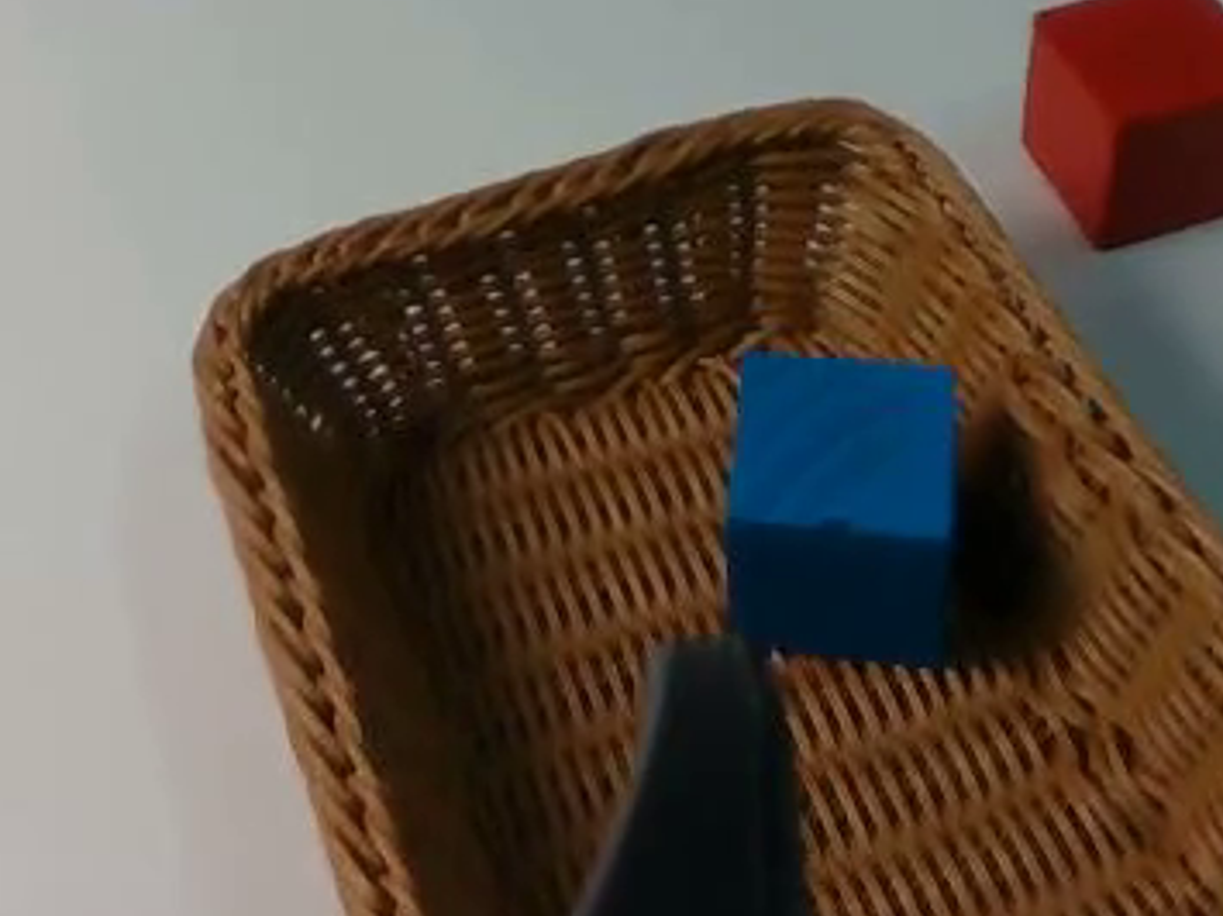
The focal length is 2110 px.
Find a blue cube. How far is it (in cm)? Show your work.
Location: (849, 445)
Opposite edges: (831, 656), (850, 364)
Size in the image = sqrt((850 - 831)^2 + (656 - 364)^2) = 293 px
Actual size: about 6.9 cm
Depth = focal length * actual size / size in the image = 2110 * 6.9 / 293 = 49.7 cm
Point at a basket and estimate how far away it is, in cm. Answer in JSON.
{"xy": [466, 397], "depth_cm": 56.1}
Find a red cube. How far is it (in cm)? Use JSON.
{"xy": [1155, 101], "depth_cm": 56.6}
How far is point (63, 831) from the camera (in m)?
0.496
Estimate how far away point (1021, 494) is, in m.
0.501
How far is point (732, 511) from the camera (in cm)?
46.9
